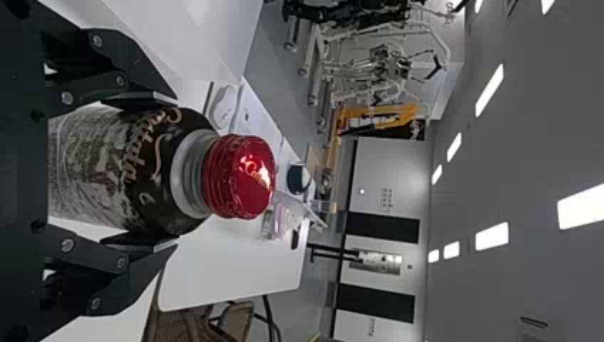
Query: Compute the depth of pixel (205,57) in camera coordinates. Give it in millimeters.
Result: 359 millimeters
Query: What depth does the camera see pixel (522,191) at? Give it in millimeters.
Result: 3593 millimeters
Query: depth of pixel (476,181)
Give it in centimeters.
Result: 530.6 centimeters
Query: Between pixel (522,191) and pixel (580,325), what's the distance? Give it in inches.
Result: 62.2 inches
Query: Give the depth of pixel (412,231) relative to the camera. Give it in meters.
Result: 8.567 meters
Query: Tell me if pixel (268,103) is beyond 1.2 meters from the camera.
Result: yes
